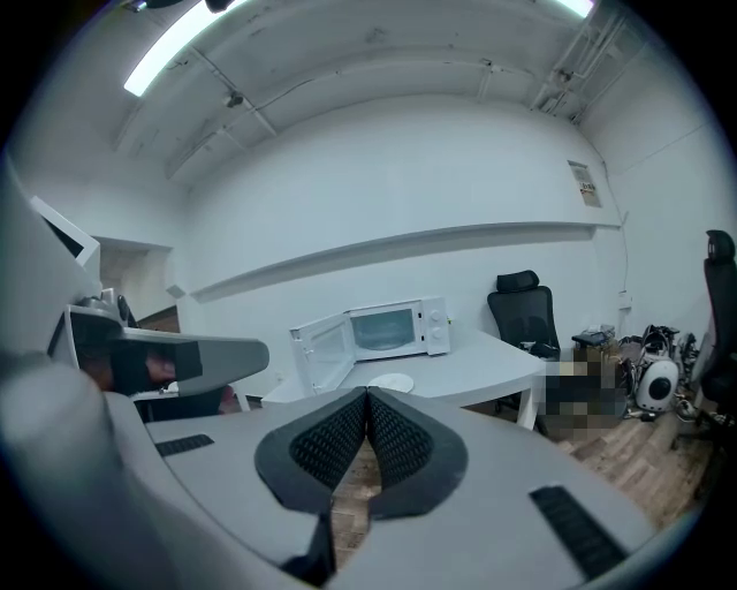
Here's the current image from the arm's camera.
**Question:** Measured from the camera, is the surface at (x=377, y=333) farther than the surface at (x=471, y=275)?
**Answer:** Nope.

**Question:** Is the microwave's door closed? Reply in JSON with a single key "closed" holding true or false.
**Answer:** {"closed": false}

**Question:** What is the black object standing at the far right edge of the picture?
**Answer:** It is an office chair with a headrest.

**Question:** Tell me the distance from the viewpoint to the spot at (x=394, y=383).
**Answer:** Around 54.2 centimetres.

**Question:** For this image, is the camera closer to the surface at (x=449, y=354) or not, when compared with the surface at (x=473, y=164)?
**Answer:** Yep.

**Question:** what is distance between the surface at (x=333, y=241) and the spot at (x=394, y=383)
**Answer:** Around 114.0 centimetres.

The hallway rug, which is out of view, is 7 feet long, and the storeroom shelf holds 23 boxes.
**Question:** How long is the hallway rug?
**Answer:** The hallway rug is 7 feet long.

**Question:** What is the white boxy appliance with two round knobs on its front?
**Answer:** It is a microwave oven.

